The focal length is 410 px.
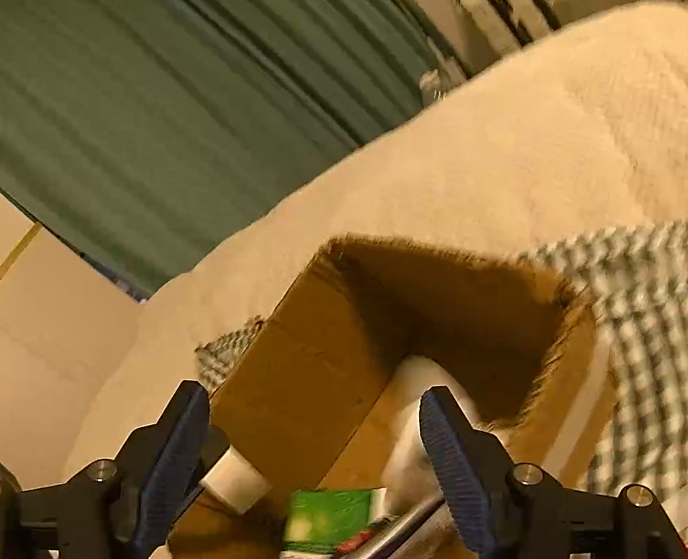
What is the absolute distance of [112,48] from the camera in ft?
4.61

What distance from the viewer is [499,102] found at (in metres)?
0.45

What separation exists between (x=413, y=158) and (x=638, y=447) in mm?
422

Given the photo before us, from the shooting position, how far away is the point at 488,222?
389mm

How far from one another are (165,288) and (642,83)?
1.14 meters

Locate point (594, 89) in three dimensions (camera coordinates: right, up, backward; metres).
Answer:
(0.265, 0.197, -0.341)

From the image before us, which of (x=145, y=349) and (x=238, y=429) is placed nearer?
(x=238, y=429)

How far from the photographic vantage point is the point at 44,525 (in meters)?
0.06

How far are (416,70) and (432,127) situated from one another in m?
1.80

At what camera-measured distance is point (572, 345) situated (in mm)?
157

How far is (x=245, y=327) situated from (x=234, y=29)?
2109 millimetres

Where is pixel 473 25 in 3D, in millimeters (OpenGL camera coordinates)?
(672, 1275, -1733)

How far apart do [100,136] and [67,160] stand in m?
0.18

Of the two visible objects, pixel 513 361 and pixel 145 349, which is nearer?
pixel 513 361

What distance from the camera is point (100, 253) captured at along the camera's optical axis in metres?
1.14

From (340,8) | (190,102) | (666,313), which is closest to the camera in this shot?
(666,313)

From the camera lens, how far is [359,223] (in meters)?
0.53

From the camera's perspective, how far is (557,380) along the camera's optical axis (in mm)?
153

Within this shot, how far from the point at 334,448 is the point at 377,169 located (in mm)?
378

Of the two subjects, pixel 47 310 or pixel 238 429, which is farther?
pixel 47 310

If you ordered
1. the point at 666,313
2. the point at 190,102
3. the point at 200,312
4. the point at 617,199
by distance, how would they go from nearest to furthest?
the point at 666,313, the point at 617,199, the point at 200,312, the point at 190,102

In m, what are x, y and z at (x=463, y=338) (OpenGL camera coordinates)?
(0.102, -0.050, -0.342)

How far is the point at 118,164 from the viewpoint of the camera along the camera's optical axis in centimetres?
128.4
